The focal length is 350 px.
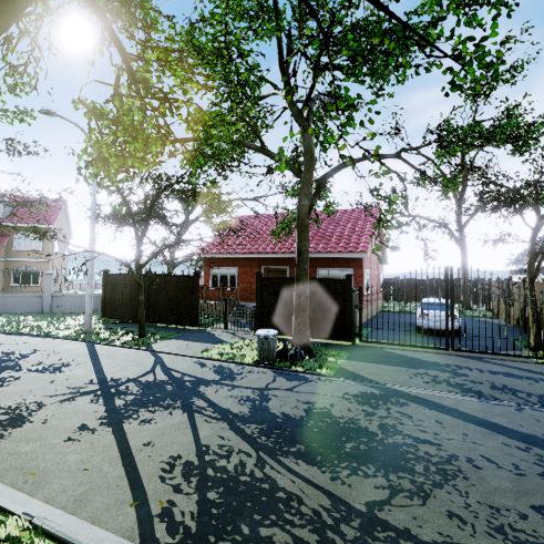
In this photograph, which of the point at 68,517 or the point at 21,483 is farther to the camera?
the point at 21,483

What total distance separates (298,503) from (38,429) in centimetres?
456

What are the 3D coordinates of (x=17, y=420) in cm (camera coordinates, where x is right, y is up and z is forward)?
(-456, -264, 627)

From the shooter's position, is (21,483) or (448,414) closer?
(21,483)

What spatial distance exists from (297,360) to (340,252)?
31.5ft

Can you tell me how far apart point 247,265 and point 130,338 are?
9.41 meters

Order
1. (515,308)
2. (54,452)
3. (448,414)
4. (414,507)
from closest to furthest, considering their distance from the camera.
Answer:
(414,507), (54,452), (448,414), (515,308)

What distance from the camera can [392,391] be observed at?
28.5 feet

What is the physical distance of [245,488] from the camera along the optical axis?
4.61 m

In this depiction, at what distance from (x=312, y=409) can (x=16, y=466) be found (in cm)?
498

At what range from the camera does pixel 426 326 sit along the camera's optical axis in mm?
15487

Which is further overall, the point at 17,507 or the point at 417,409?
the point at 417,409

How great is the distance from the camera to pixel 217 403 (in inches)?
292

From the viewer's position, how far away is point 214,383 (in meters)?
8.76

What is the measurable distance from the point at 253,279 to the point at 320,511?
1750cm

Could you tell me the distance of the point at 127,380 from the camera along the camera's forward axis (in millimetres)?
8762

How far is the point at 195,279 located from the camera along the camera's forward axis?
16.4 metres

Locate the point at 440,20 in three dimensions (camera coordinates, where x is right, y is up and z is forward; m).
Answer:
(2.78, 4.18, 5.79)

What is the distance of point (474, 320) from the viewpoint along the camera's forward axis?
70.2ft

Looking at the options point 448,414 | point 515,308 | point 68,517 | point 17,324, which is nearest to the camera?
point 68,517

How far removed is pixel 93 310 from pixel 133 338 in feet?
33.9

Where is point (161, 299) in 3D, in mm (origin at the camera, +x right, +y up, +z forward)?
(-5466, -1326, 17220)

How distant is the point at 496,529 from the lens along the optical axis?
409 centimetres
